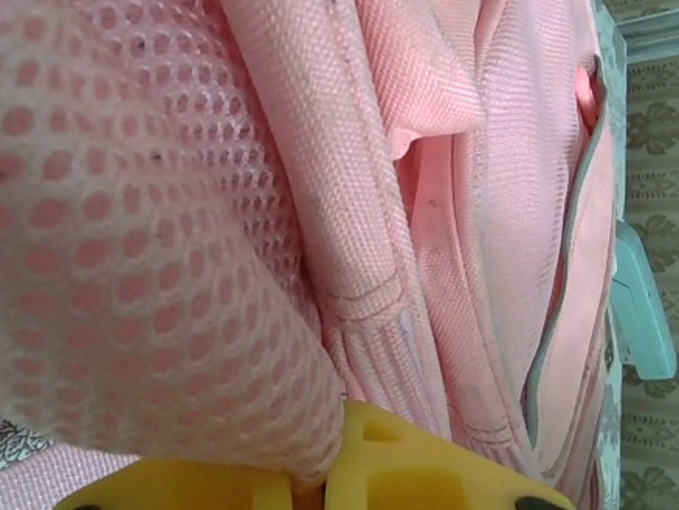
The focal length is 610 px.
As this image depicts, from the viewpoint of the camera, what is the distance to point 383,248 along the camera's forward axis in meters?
0.09

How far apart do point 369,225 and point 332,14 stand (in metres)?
0.03

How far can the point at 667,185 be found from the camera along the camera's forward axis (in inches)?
28.38

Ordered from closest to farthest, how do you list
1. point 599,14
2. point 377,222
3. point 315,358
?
point 315,358, point 377,222, point 599,14

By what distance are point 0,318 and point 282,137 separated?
4.5 cm

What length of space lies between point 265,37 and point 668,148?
770 mm

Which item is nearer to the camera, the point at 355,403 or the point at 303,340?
the point at 303,340

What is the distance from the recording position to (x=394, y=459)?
7.5cm

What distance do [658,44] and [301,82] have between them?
0.79 meters

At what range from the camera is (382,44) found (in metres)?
0.10

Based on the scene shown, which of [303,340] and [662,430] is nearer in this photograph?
[303,340]

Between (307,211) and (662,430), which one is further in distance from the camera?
(662,430)

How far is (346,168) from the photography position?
3.31 inches

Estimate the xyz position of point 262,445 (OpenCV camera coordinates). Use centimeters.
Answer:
(-0.8, 2.0, 6.3)

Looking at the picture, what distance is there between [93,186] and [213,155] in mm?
31

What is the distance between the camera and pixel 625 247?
51.8 cm

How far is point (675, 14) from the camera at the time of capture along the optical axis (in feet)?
2.36

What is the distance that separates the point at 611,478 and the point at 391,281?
64.2cm

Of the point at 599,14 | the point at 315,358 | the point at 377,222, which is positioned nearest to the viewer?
the point at 315,358

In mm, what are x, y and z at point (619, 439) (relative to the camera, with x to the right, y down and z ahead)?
(298, 196, 679)

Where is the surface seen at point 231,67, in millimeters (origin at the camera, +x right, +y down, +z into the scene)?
(-14, -25, 77)

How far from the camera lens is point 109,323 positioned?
49mm

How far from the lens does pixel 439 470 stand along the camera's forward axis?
0.07 meters
